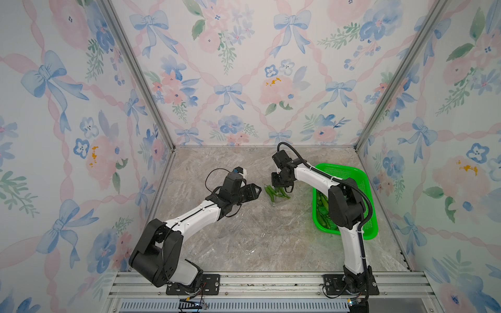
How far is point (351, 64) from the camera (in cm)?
88.5
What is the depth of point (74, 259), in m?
0.590
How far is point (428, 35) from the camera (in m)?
0.761
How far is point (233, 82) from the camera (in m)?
0.949
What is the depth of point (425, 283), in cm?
77.6
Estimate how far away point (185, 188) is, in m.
1.035
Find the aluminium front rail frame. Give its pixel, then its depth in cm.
(233, 285), 77.4 cm
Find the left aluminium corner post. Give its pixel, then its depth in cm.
(118, 21), 74.0 cm
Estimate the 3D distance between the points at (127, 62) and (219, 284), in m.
0.998
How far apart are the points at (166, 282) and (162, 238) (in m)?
0.102
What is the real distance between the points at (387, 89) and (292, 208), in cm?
74.9
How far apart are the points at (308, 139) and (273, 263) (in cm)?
76.1
